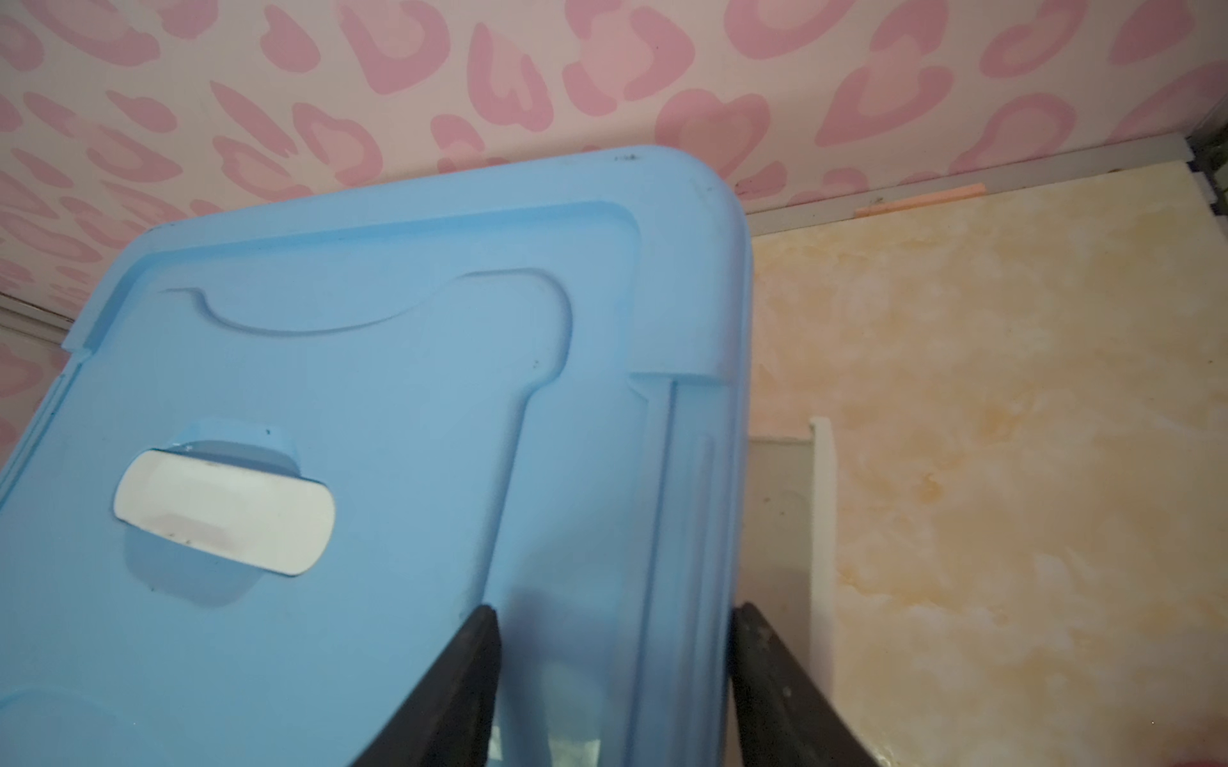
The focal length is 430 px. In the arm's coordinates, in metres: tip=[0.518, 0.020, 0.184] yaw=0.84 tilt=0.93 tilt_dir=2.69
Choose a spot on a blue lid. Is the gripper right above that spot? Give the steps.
Blue lid: at (467, 347)
Where the gripper would land: (605, 630)
Error right in the image ≈ -0.041 m
Error up in the image ≈ 0.070 m
Image right, in the arm's axes = (cos(yaw), sin(yaw)) = (cos(0.84), sin(0.84)) = (0.667, 0.745)
Image up, in the arm's axes = (-sin(yaw), cos(yaw)) = (-0.745, 0.667)
Move = error right × image right + error up × image up = -0.041 × (0.667, 0.745) + 0.070 × (-0.745, 0.667) = (-0.079, 0.016) m
New position = tip + move = (0.518, 0.020) + (-0.079, 0.016) = (0.439, 0.036) m
Distance to move = √((-0.079)² + 0.016²) = 0.081 m
Lined up (within 0.02 m)? 0.081 ≥ 0.02, so no
